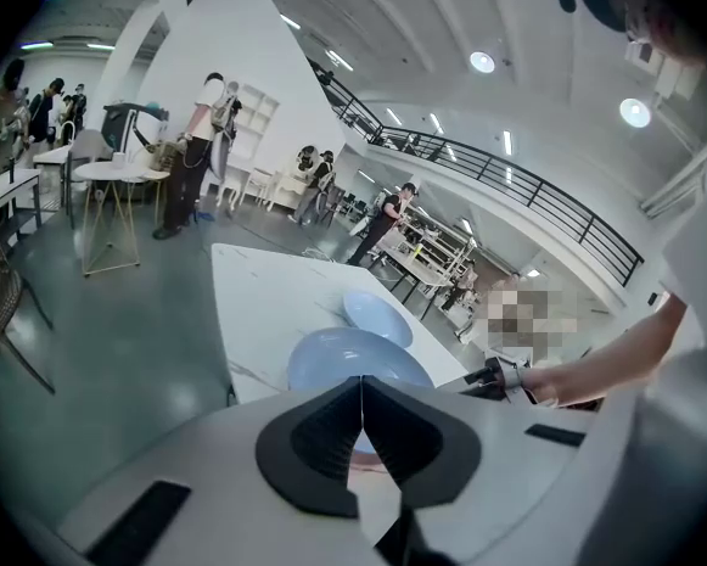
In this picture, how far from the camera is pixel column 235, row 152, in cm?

255 cm

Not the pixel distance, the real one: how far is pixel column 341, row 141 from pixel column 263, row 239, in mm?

3140 mm

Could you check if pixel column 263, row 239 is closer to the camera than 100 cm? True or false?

false

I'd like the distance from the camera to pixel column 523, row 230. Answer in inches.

110 in

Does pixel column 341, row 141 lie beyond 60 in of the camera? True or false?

true

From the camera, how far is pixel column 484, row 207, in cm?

328 cm

